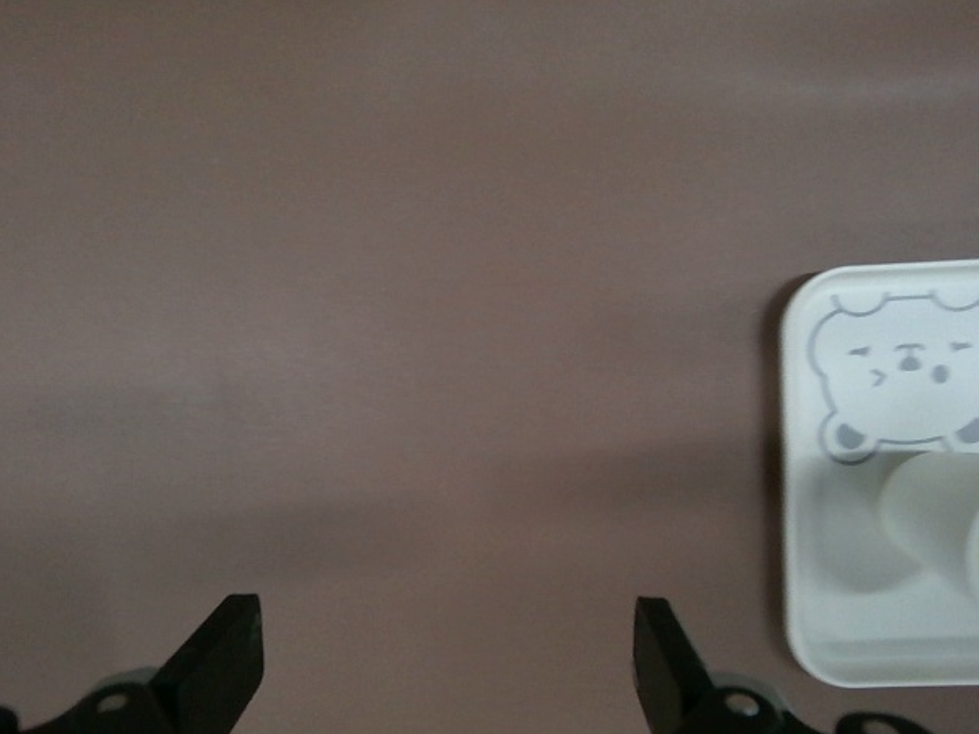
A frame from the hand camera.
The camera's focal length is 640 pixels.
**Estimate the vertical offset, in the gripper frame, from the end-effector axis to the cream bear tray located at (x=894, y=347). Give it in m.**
Up: 0.071 meters

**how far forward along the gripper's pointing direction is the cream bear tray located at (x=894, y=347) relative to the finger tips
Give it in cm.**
~17.2 centimeters

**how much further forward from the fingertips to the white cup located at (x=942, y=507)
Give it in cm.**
~12.1 centimeters

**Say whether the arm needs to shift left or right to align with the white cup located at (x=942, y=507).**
Right

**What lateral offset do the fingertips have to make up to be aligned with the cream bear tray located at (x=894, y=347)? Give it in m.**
Right: 0.223 meters

